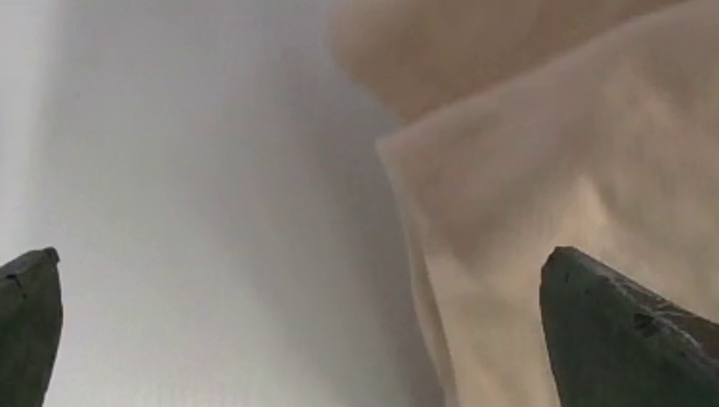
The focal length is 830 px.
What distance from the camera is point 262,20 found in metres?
0.34

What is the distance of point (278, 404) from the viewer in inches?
11.74

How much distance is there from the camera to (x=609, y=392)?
12.0cm

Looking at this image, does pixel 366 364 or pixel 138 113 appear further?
pixel 366 364

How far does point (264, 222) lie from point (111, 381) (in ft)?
0.27

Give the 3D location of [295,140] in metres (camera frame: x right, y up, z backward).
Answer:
(-0.027, 0.026, -0.333)

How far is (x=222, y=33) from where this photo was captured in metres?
0.33

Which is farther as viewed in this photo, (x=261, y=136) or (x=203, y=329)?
(x=261, y=136)

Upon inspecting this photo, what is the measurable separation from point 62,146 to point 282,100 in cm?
9.3

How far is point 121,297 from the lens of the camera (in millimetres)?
278

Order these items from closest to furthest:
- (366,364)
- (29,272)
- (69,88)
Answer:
(29,272), (69,88), (366,364)

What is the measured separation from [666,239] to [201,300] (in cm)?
15.5

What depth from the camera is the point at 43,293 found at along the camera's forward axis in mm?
136

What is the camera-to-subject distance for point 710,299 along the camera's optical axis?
0.793 feet

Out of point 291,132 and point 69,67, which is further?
point 291,132

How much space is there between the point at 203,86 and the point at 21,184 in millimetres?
81

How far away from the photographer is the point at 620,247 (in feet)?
0.80

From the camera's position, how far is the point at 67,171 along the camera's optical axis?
0.28m

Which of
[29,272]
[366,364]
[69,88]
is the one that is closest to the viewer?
[29,272]

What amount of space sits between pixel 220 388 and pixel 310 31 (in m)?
0.16

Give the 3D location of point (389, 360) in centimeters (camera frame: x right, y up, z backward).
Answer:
(1.1, -6.1, -32.9)

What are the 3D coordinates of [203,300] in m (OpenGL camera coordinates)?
(-0.056, -0.035, -0.294)

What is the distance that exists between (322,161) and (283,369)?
0.09 metres
